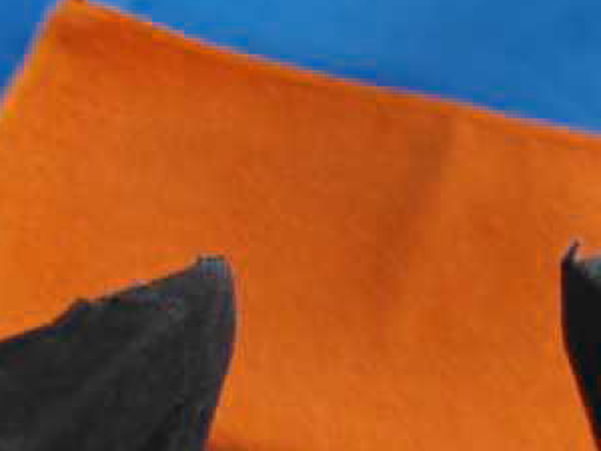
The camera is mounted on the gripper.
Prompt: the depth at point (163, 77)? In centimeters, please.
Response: 43.8

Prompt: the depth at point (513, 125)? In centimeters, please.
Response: 42.4

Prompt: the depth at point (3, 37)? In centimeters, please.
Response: 45.2

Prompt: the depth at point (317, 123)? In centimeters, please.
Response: 42.5

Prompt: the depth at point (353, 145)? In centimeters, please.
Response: 41.8

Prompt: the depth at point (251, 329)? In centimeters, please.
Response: 37.0

